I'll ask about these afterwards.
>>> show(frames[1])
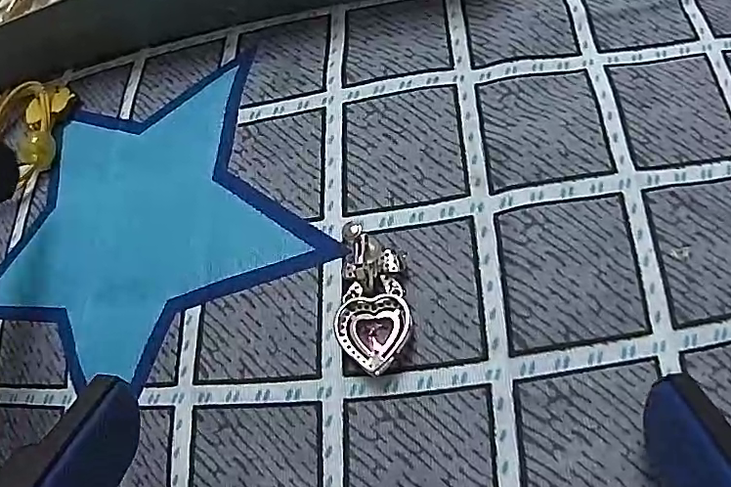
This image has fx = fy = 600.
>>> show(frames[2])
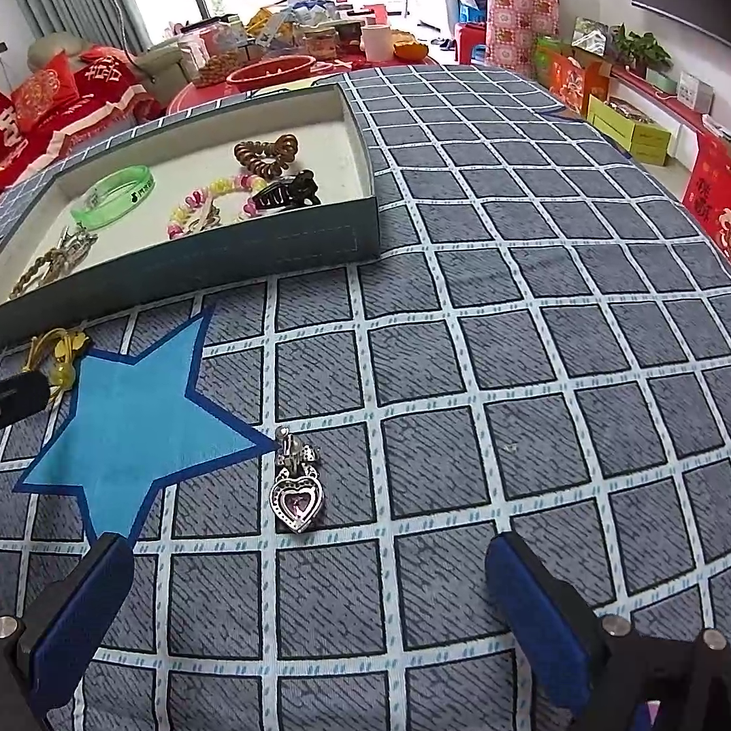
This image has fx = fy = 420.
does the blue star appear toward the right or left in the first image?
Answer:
Left
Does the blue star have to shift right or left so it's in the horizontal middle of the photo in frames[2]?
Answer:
Right
